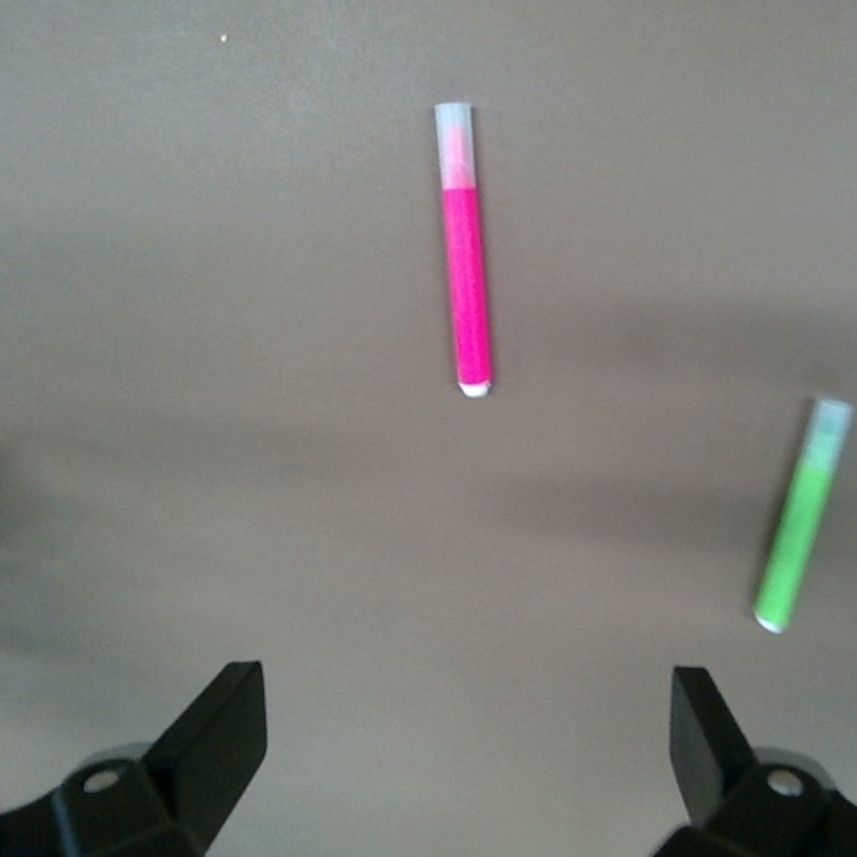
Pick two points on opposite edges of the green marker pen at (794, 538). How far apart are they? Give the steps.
Physical size ≈ 13.1 cm
Endpoints: (767, 629), (836, 401)
Size in pixels = √((836 − 767)² + (629 − 401)²) = 238 px
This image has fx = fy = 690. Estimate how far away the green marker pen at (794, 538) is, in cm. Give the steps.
Distance = focal length × physical size / size in pixels = 690 × 13.1 / 238 = 38.0 cm
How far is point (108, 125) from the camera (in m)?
0.316
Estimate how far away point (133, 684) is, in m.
0.430
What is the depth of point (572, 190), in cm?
31.5
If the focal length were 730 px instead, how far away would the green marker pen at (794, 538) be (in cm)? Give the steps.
Distance = focal length × physical size / size in pixels = 730 × 13.1 / 238 = 40.2 cm
